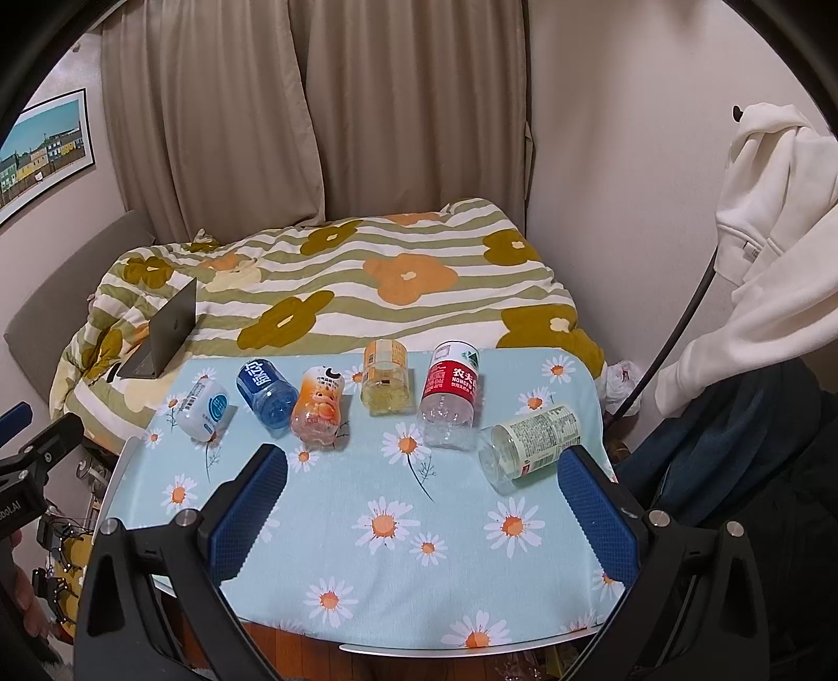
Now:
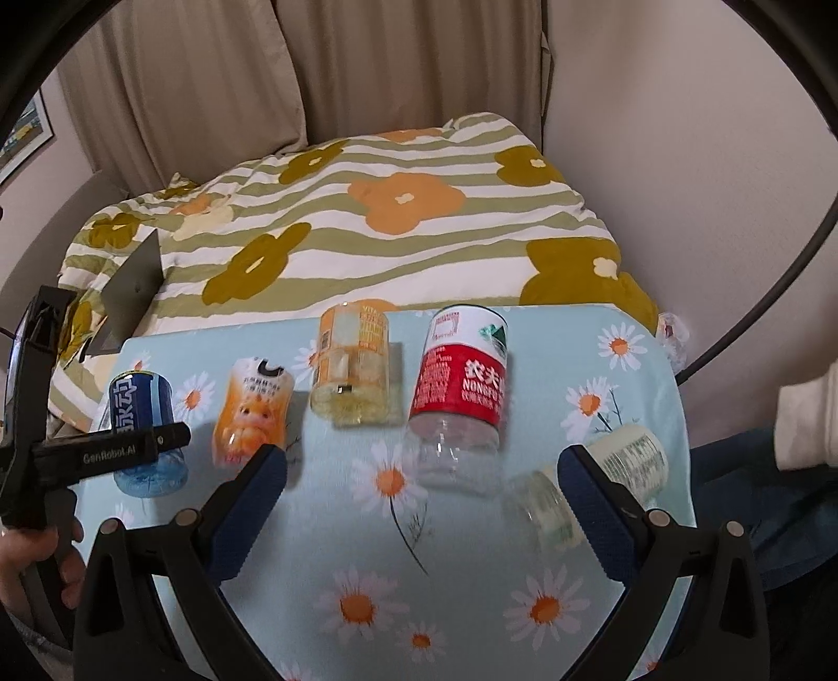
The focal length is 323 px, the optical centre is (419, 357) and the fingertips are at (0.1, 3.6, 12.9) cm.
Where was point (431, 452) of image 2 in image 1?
[433, 426]
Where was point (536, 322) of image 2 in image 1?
[500, 357]
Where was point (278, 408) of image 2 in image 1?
[337, 398]
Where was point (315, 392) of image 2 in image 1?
[364, 387]
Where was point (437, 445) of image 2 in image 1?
[437, 416]
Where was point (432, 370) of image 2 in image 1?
[434, 374]
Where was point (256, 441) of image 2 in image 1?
[327, 411]
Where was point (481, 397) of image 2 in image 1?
[462, 386]
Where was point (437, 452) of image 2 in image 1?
[437, 425]
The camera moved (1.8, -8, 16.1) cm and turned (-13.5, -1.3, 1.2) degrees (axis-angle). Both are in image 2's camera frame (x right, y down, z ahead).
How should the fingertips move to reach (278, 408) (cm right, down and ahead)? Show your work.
In image 1: (337, 398)
Lens distortion: small
Corrected for the turn = (337, 398) rotated by (13.5, 1.3, -1.2) degrees = (345, 323)
Shift in y = 323 − 408 = -85 px
Pixels from centre = 323 − 357 = -34 px
Depth = (focal length × move down − pixels from centre × move ahead) ÷ shift = (323 × (-8) − (-34) × 16.1) ÷ (-85) = (-2584 − (-547.4)) ÷ (-85) = -2036.6 ÷ (-85) = 24.0 cm
Right of the camera ≈ -11.3 cm
Down from the camera ≈ 4.1 cm
From the fingertips = (right, down, depth) − fingertips = (-11.3, 4.1, 24.0) − (0.1, 3.6, 12.9) = (-11.4, 0.5, 11.1) cm
Between the fingers? no
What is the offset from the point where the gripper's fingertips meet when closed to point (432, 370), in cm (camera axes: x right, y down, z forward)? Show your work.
In image 1: (434, 374)
Lens distortion: small
Corrected for the turn = (434, 374) rotated by (13.5, 1.3, -1.2) degrees = (441, 297)
Shift in y = 297 − 370 = -73 px
Pixels from centre = 297 − 357 = -60 px
Depth = (focal length × move down − pixels from centre × move ahead) ÷ shift = (323 × (-8) − (-60) × 16.1) ÷ (-73) = (-2584 − (-966)) ÷ (-73) = -1618 ÷ (-73) = 22.2 cm
Right of the camera = (x − centre x) × depth ÷ focal length = (432 − 419) × 22.2 ÷ 323 = 0.9 cm
Down from the camera = (y − centre y) × depth ÷ focal length = (370 − 357) × 22.2 ÷ 323 = 0.9 cm
From the fingertips = (right, down, depth) − fingertips = (0.9, 0.9, 22.2) − (0.1, 3.6, 12.9) = (0.8, -2.7, 9.3) cm
Between the fingers? no
